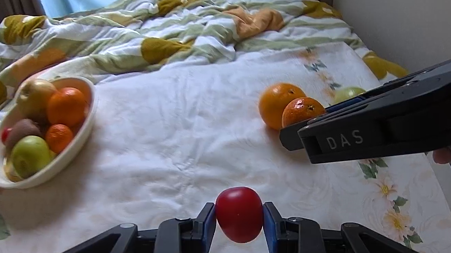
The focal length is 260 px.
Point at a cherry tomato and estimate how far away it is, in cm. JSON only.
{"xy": [238, 206], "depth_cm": 13.4}
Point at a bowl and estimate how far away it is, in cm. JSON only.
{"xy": [44, 175], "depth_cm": 21.5}
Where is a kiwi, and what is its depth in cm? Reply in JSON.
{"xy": [26, 127], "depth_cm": 23.5}
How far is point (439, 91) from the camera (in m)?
0.074
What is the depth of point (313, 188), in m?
0.245
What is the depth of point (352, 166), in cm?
26.0
